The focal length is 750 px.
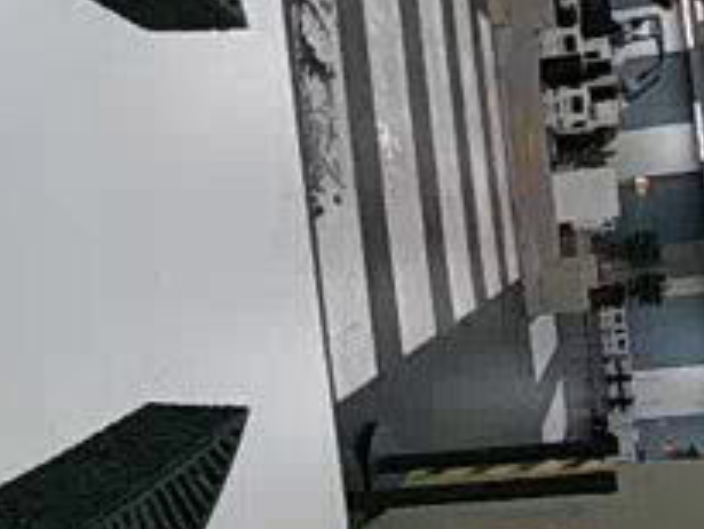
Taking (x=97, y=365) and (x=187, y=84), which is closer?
(x=97, y=365)

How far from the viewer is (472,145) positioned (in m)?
4.950

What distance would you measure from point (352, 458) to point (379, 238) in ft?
3.112

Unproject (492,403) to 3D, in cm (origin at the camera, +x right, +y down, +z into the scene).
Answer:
(91.3, 89.9, 480.1)

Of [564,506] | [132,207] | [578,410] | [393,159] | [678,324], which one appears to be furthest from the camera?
[678,324]

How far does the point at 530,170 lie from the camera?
705.5 cm

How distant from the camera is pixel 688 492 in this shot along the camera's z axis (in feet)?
8.096

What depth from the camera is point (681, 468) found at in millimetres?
2700

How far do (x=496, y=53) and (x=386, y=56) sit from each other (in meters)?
3.208

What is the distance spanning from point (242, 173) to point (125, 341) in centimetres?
17.2

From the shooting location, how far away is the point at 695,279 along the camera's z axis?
12.612m

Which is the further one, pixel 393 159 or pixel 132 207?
pixel 393 159

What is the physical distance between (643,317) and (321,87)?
38.769ft

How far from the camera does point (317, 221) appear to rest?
8.331ft

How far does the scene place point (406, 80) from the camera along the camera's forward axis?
368.0 cm

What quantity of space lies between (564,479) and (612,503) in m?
0.484

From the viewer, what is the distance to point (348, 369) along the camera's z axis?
2.677m

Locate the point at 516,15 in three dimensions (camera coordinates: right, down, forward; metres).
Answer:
(1.472, -2.250, 6.469)

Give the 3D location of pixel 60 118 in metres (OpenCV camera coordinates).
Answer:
(-0.143, -0.075, 0.409)

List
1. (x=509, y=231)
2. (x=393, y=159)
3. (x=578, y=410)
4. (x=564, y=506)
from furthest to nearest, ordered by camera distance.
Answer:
(x=578, y=410), (x=509, y=231), (x=393, y=159), (x=564, y=506)

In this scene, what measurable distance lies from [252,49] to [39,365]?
0.306 metres

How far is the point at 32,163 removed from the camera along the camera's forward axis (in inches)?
15.35
